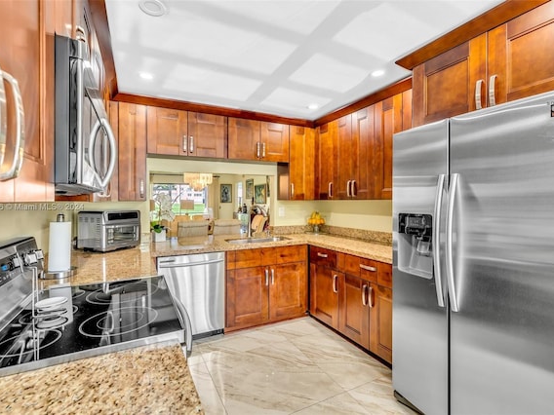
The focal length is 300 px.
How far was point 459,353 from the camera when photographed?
1.56 meters

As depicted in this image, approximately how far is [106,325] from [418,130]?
6.16ft

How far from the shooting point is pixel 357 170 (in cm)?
305

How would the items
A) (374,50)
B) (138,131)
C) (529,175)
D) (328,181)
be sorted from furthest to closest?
(328,181)
(138,131)
(374,50)
(529,175)

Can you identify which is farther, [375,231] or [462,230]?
[375,231]

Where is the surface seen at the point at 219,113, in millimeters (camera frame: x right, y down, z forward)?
(-611, -1004, 3135)

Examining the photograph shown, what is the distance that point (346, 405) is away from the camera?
198cm

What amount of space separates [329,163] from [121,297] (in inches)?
105

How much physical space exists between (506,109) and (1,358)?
2.11 metres

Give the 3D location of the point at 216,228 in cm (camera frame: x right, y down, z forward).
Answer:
(-73, 25, 352)

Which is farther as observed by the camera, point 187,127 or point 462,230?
point 187,127

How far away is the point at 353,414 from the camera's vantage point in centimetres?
190

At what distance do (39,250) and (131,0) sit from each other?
1.36 metres

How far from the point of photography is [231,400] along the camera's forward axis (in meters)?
2.02

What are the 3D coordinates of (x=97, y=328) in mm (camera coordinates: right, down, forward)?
(-634, 427, 1025)

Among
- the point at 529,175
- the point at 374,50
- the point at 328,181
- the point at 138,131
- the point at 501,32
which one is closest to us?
the point at 529,175

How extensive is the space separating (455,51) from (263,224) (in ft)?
8.64

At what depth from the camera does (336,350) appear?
8.84 ft

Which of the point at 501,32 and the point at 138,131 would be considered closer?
the point at 501,32

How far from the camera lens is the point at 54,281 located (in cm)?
160

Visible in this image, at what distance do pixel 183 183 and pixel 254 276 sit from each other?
4.26 feet

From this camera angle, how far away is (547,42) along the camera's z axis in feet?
4.70

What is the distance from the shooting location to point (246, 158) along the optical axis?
3.32m
